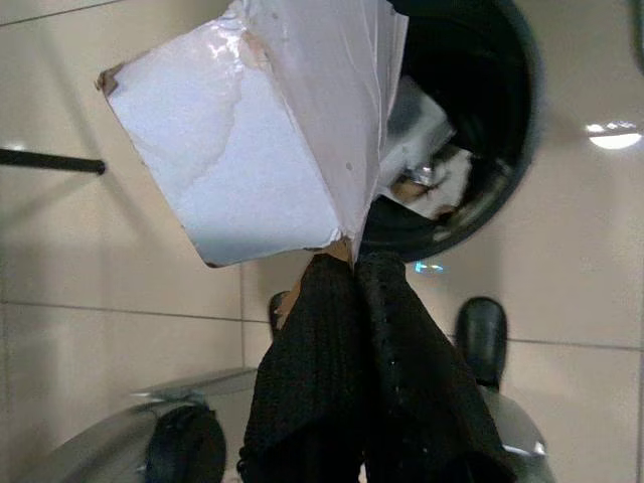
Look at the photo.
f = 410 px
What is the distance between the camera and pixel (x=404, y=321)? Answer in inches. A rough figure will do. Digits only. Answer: 3
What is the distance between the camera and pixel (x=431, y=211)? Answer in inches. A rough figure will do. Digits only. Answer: 21
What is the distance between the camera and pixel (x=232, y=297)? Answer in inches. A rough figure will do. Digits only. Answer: 27
